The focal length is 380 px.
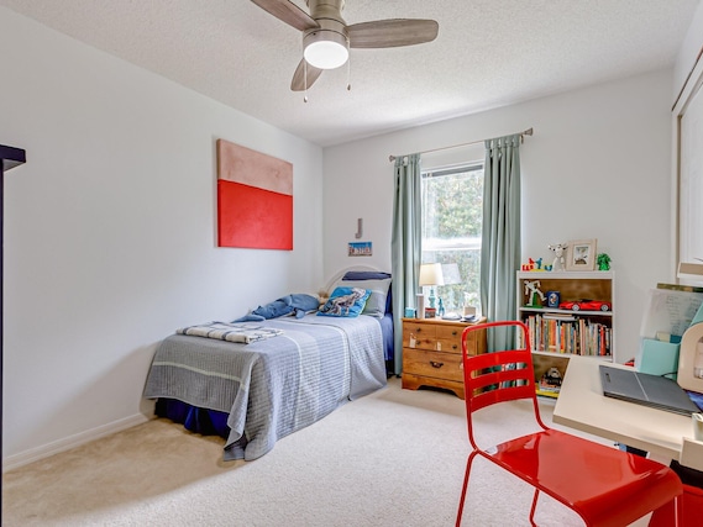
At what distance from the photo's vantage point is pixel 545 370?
3300mm

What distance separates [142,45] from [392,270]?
109 inches

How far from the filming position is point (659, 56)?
2634 millimetres

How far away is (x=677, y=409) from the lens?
1.06 metres

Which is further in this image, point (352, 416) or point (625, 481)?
point (352, 416)

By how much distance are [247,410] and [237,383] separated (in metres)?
0.18

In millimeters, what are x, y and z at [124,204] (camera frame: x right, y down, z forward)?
(-1627, -424, 2737)

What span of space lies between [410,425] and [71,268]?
8.19 ft

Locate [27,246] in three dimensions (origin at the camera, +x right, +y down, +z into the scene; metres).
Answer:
(-1.91, -0.10, 2.26)

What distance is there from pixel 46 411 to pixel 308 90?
2.88 meters

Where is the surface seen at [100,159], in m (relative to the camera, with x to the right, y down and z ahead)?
(-1.71, -0.71, 2.60)

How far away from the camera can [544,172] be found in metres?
3.28

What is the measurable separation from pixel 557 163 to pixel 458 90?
1.04 meters

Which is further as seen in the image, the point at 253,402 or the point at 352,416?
the point at 352,416

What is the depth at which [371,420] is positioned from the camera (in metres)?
2.79

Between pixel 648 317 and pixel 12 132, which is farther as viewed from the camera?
pixel 12 132

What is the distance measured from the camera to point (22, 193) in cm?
224

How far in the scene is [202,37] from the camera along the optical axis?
2.41 m

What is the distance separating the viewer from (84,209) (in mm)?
2519

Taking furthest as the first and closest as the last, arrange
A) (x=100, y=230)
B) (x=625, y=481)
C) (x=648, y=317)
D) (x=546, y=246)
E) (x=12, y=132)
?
(x=546, y=246) > (x=100, y=230) > (x=12, y=132) > (x=648, y=317) > (x=625, y=481)

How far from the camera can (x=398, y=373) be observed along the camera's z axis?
386 centimetres

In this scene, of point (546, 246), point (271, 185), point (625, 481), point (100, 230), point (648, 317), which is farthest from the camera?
point (271, 185)

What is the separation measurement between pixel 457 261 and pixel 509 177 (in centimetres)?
93
